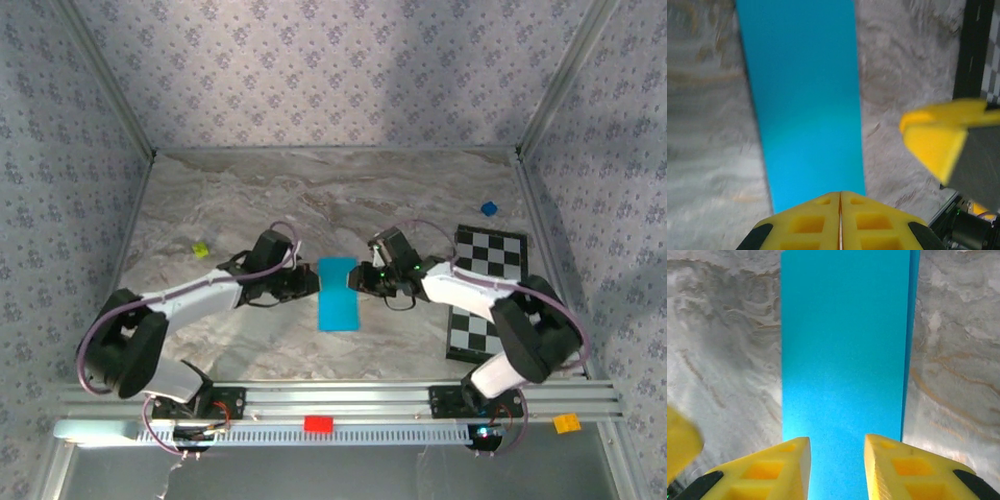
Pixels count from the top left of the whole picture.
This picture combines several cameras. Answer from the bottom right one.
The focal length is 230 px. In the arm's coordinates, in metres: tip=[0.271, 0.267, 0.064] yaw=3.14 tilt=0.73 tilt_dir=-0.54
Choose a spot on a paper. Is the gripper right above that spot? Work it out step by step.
Paper: at (843, 337)
Where the gripper would land: (888, 414)
Offset right in the image ~ -0.030 m
Offset up in the image ~ 0.045 m
Image right, in the arm's axes = (cos(yaw), sin(yaw)) = (cos(3.14), sin(3.14)) = (-1.000, 0.002)
Image up, in the arm's axes = (-sin(yaw), cos(yaw)) = (-0.002, -1.000)
Move = offset right * image right + offset up * image up = -0.030 * (-1.000, 0.002) + 0.045 * (-0.002, -1.000) = (0.030, -0.045) m
New position = tip + move = (0.271, 0.267) + (0.030, -0.045) = (0.301, 0.222) m
Length of the move = sqrt(0.030**2 + (-0.045)**2) = 0.054 m
Lined up (within 0.02 m)? 0.054 >= 0.02, so no
